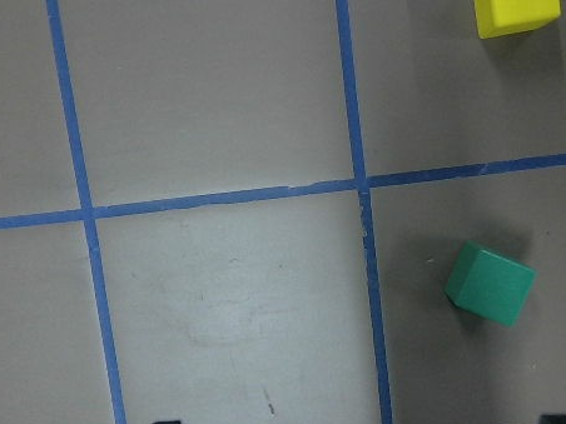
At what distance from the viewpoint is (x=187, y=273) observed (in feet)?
1.68

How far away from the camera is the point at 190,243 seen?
510 millimetres

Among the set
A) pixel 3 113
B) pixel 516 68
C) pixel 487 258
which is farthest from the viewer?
pixel 3 113

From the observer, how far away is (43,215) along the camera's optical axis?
1.695 ft

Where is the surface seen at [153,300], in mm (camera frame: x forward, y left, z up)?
(518, 114, -79)

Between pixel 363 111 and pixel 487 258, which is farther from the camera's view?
pixel 363 111

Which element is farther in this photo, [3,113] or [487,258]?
[3,113]

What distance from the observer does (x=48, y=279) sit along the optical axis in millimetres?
523

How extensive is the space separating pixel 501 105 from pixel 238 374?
1.070 feet

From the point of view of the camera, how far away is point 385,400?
514mm

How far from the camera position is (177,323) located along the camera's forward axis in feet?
1.70

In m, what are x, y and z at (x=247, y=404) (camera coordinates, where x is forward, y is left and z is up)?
(0.523, 0.032, -0.174)

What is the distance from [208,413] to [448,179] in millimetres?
299

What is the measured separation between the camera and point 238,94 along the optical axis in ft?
1.62

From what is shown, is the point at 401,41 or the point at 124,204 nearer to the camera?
the point at 401,41

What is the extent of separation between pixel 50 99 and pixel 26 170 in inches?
2.56

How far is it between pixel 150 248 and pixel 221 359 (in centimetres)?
11.7

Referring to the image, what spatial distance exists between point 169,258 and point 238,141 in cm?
11.8

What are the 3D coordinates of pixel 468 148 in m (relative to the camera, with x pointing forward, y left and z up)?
(0.485, -0.157, 0.054)

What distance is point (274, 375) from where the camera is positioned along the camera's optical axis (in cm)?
51.8

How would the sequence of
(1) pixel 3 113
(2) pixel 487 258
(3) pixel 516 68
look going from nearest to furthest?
1. (2) pixel 487 258
2. (3) pixel 516 68
3. (1) pixel 3 113

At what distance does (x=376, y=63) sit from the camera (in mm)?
483

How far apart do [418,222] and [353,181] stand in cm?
6.6
